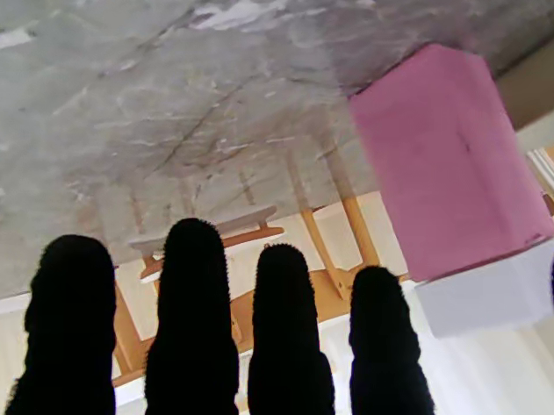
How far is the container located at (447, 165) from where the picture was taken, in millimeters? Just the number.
217
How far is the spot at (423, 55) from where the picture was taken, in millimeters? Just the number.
224
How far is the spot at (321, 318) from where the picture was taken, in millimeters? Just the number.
475
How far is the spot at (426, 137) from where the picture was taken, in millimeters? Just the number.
224
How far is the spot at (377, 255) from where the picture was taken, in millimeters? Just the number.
523
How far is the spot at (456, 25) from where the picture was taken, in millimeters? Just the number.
215
